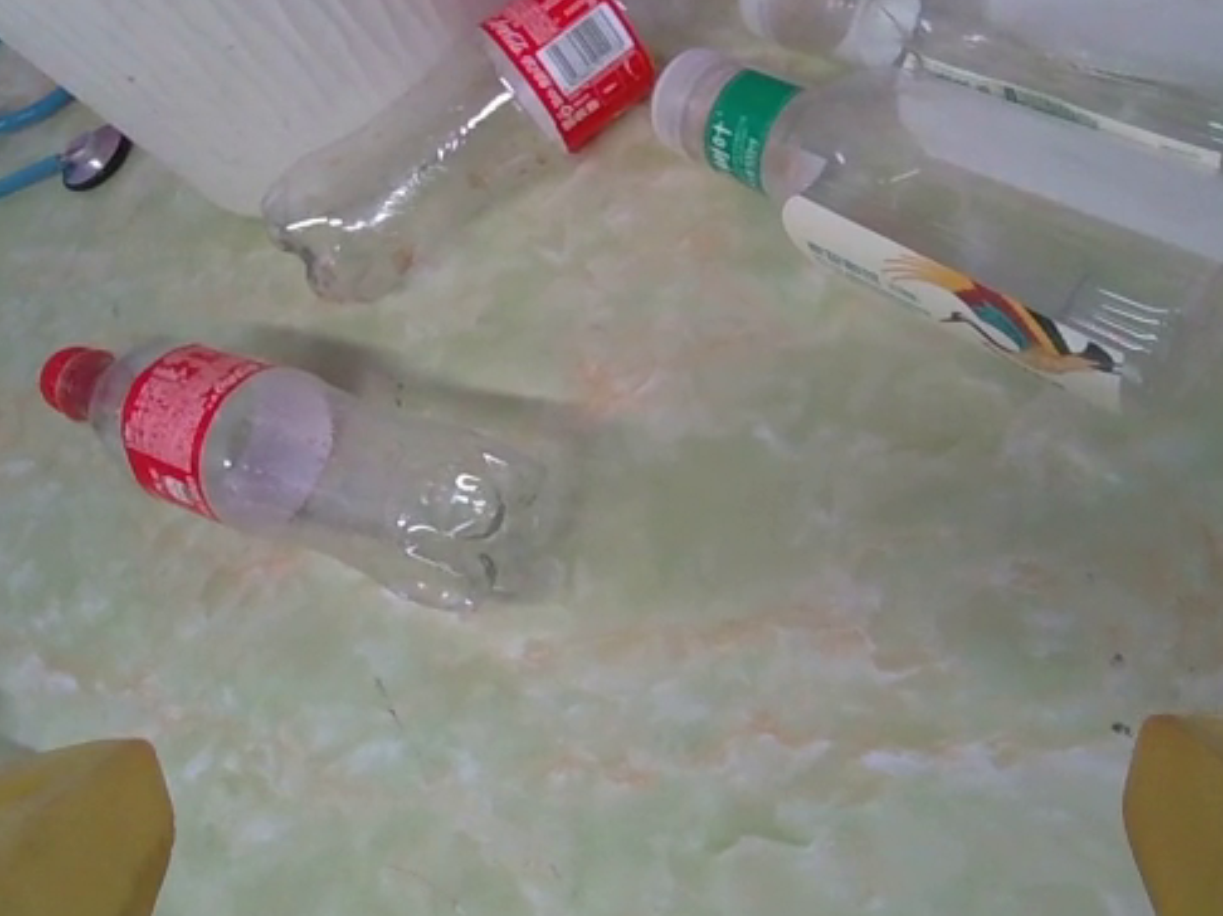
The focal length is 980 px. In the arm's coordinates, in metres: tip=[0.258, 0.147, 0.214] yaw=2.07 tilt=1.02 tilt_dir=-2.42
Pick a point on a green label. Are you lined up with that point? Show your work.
Green label: at (756, 96)
Where the gripper would land if lowered straight down: (909, 906)
Gap right in the picture ≈ -0.004 m
Gap up in the picture ≈ 0.243 m
Picture right, in the arm's axes = (cos(yaw), sin(yaw)) = (cos(2.07), sin(2.07)) = (-0.479, 0.878)
Picture up, in the arm's axes = (-sin(yaw), cos(yaw)) = (-0.878, -0.479)
Move = gap right * picture right + gap up * picture up = -0.004 * (-0.479, 0.878) + 0.243 * (-0.878, -0.479) = (-0.211, -0.120) m
Goal = tip + move = (0.258, 0.147) + (-0.211, -0.120) = (0.047, 0.027) m
Length of the move = sqrt((-0.211)^2 + (-0.120)^2) = 0.243 m
Lined up (within 0.02 m)? 0.243 >= 0.02, so no
